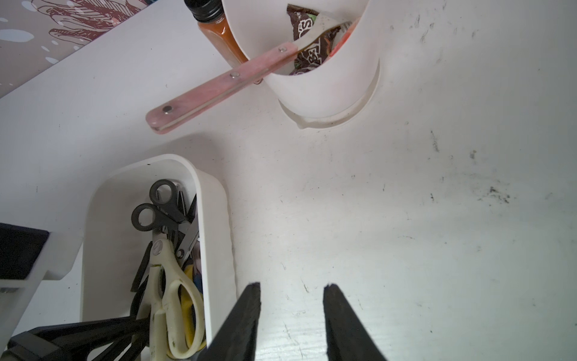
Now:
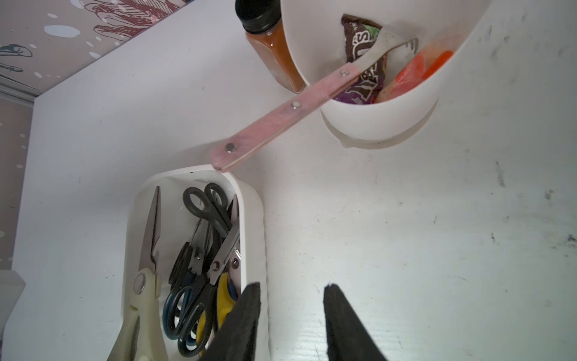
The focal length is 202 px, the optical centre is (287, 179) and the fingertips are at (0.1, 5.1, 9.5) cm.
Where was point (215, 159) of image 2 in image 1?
[152, 120]
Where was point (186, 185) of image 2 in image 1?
[145, 182]
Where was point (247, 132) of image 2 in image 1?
[185, 97]
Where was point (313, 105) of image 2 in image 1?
[252, 75]
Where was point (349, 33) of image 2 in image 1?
[295, 22]
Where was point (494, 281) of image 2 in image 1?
[435, 235]
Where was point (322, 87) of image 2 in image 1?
[261, 61]
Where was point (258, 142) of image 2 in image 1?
[197, 106]
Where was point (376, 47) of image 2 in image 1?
[313, 29]
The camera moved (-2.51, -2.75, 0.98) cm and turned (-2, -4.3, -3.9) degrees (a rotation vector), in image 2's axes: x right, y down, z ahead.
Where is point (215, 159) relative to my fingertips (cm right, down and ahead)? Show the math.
In image 1: (152, 120)
Lens distortion: small
Corrected for the turn = (152, 120) rotated by (2, 4.3, 3.9) degrees = (176, 107)
Parallax in y = 107 - 159 = -52 px
Pixels from centre = 107 - 179 = -72 px
Depth = (focal length · move down - pixels from centre · move ahead) / parallax = (202 · (-2.75) - (-72) · 0.98) / (-52) = (-555.5 - (-70.56)) / (-52) = -484.94 / (-52) = 9.3 cm
Right of the camera = (x - centre x) · depth / focal length = (215 - 287) · 9.3 / 202 = -3.3 cm
Down from the camera = (y - centre y) · depth / focal length = (159 - 179) · 9.3 / 202 = -0.9 cm
Offset = (right, down, depth) - fingertips = (-3.3, -0.9, 9.3) - (0.1, 5.1, 9.5) = (-3.4, -6.0, -0.2) cm
Between the fingers? no
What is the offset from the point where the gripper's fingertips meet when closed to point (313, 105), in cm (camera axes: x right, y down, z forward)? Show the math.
In image 1: (252, 75)
Lens distortion: small, but non-square pixels can throw off triangulation
Estimated depth ≈ 12.4 cm
Right of the camera ≈ 1.6 cm
Down from the camera ≈ -4.2 cm
Offset = (right, down, depth) - fingertips = (1.6, -4.2, 12.4) - (0.1, 5.1, 9.5) = (1.5, -9.3, 2.9) cm
Between the fingers? no
